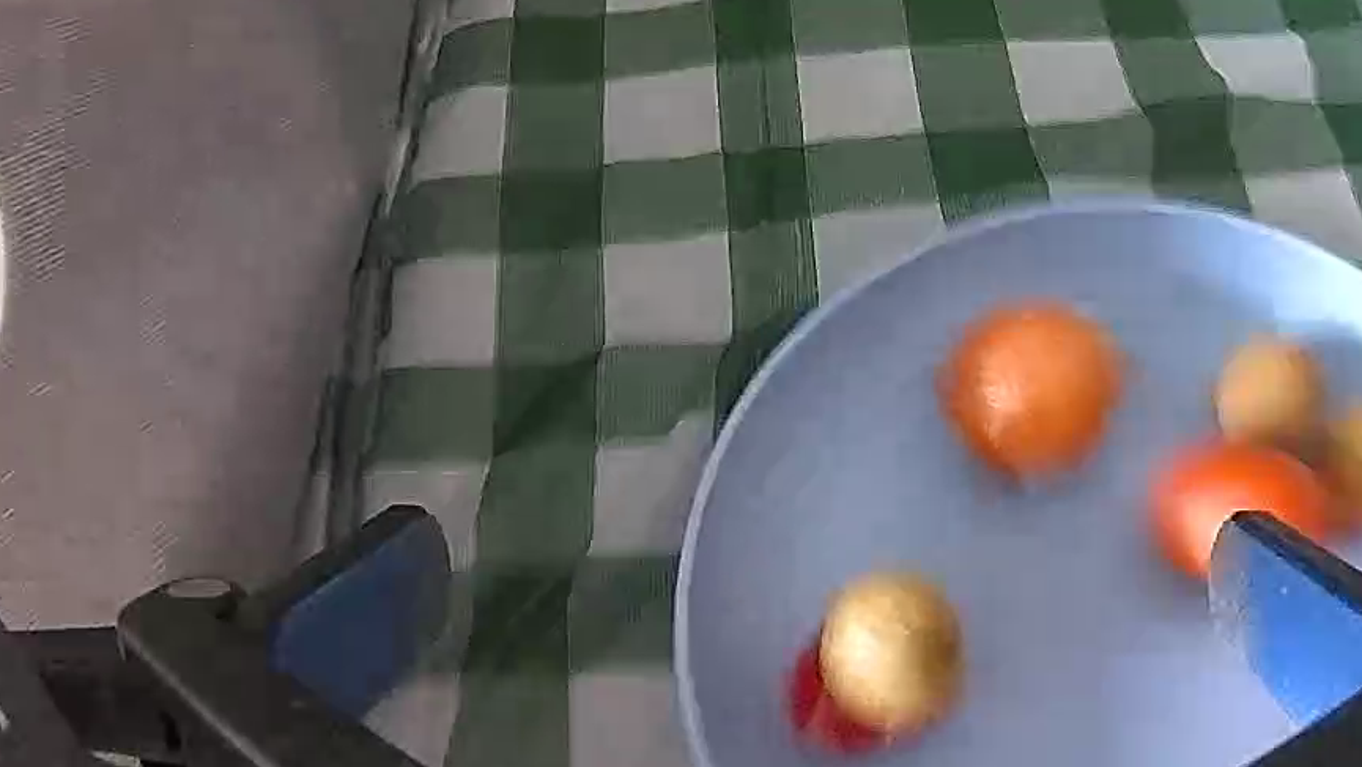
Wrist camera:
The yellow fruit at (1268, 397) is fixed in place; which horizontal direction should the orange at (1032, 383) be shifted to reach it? right
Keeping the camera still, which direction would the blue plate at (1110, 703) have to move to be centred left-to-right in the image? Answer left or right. left
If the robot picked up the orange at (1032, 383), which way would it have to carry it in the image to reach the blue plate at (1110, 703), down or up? down
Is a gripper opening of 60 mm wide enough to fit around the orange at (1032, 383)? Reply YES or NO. YES
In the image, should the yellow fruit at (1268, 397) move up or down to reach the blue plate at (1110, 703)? down
